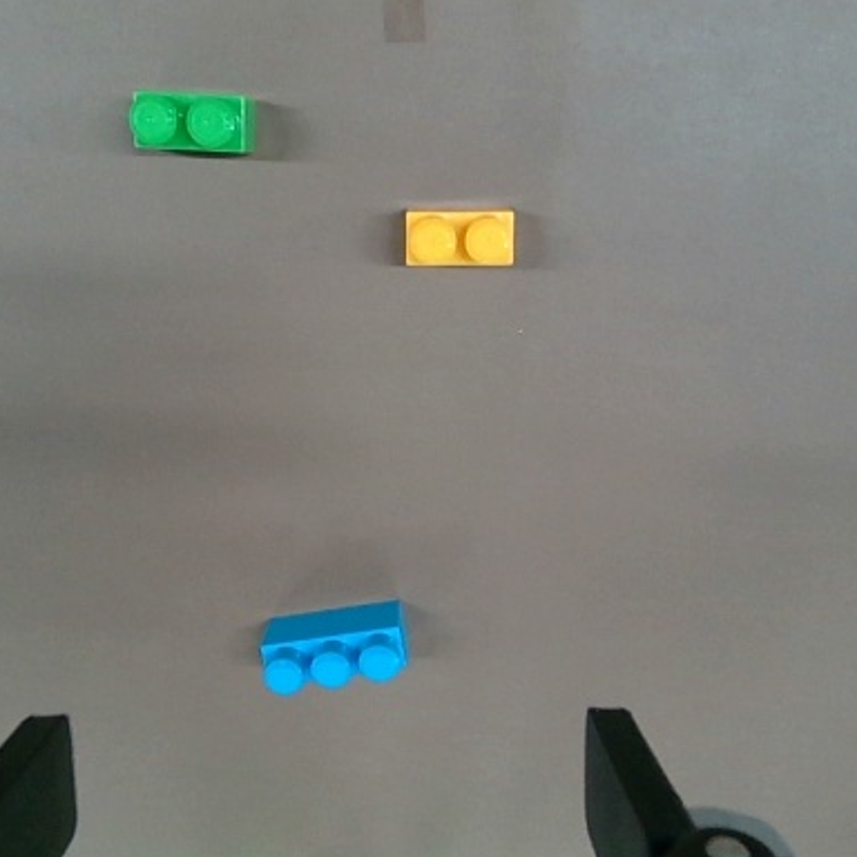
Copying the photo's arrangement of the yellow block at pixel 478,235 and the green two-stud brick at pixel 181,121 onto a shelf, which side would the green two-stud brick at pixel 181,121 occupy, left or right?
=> left
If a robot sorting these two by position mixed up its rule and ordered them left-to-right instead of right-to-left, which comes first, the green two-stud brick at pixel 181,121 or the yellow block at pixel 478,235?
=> the green two-stud brick
